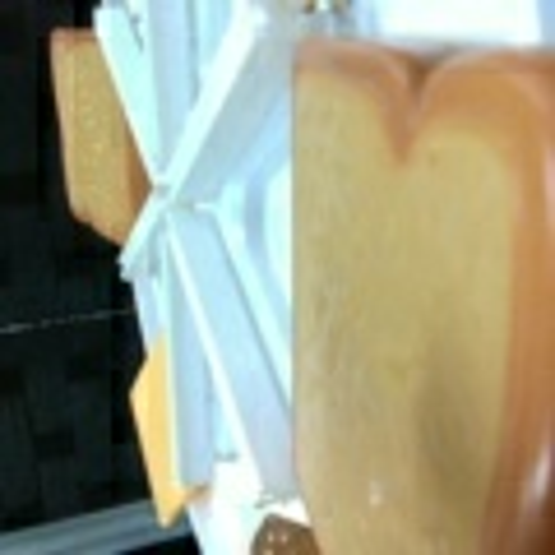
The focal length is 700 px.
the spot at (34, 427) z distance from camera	26.5 inches
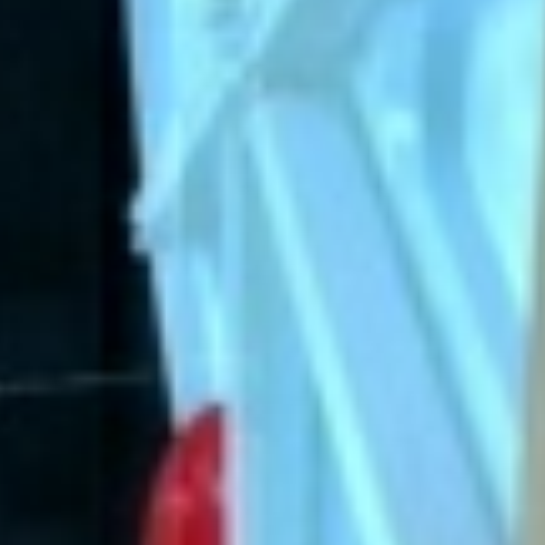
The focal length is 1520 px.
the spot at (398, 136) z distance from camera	6.6 inches
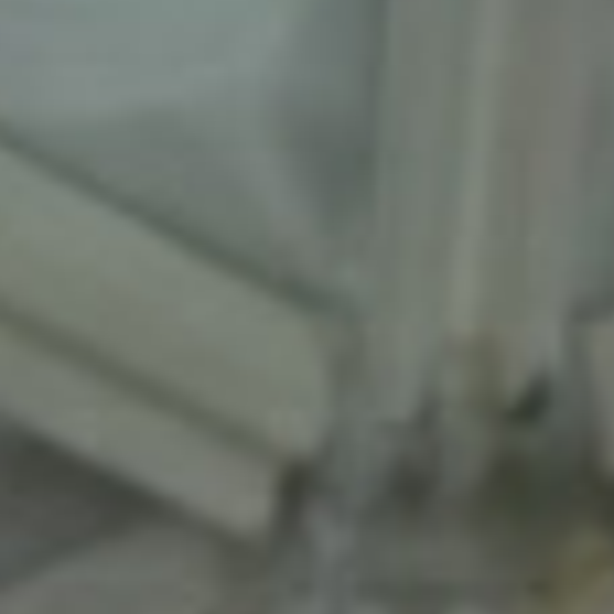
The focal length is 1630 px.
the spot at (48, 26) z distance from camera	3.2 inches
